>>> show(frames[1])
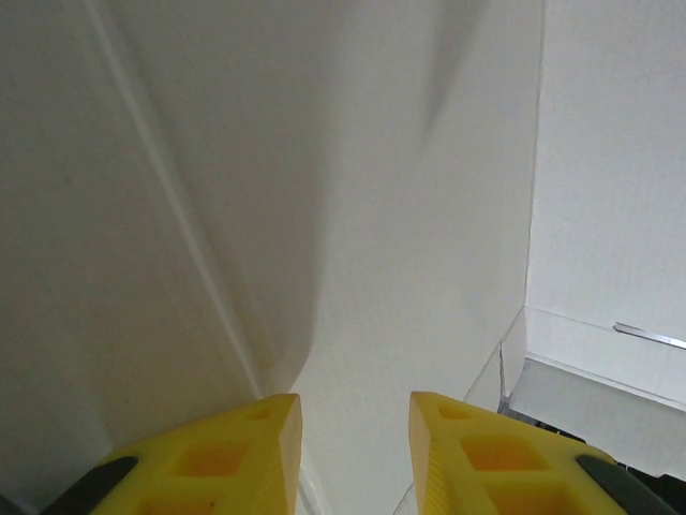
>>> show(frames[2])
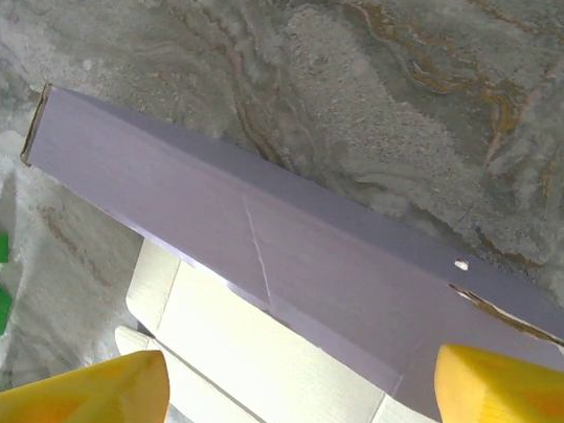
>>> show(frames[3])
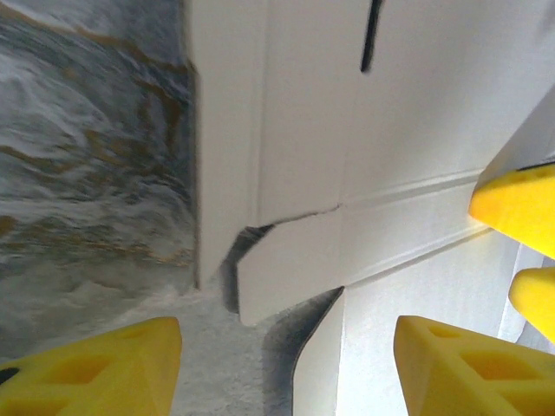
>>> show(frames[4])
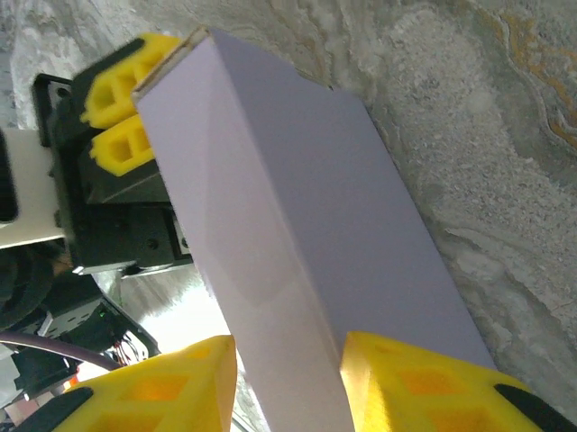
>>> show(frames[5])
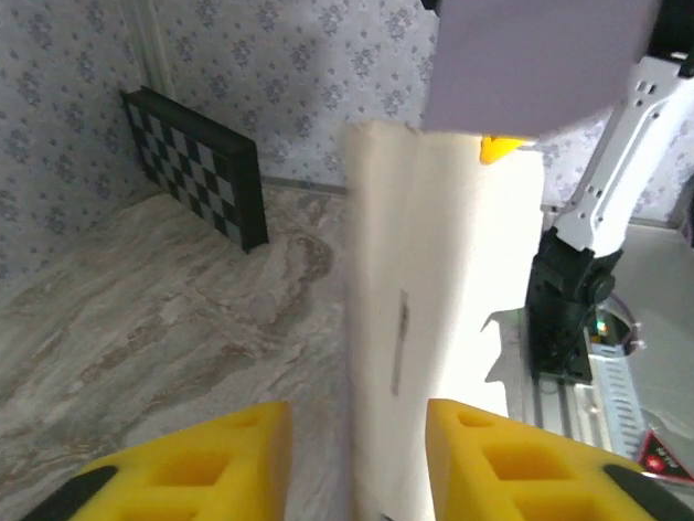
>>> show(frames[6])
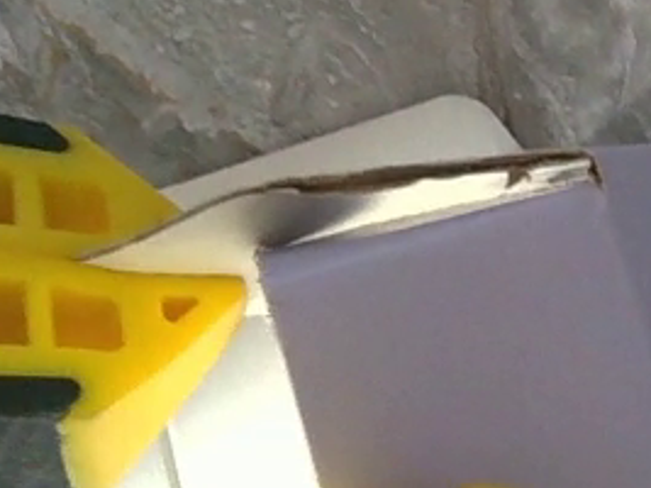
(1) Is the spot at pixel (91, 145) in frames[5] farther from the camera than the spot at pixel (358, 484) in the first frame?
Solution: yes
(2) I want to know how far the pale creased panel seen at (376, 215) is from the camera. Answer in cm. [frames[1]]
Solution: 10.9
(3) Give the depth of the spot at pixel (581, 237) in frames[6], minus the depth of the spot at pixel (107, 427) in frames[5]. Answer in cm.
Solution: -36.5
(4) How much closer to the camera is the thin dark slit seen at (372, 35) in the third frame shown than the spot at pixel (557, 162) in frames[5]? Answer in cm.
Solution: 64.3
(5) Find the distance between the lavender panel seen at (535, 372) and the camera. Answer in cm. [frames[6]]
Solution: 10.2
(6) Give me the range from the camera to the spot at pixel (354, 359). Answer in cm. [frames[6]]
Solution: 10.6
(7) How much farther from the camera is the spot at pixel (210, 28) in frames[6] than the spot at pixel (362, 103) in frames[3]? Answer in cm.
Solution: 15.1
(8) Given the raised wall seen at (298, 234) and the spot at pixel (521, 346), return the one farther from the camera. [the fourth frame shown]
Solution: spot at pixel (521, 346)
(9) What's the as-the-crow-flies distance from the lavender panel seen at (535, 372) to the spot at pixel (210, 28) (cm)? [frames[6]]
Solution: 20.6
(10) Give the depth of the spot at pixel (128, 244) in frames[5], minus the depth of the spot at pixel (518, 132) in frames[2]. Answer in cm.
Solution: 49.3
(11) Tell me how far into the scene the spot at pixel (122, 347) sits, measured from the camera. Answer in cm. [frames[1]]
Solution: 6.2
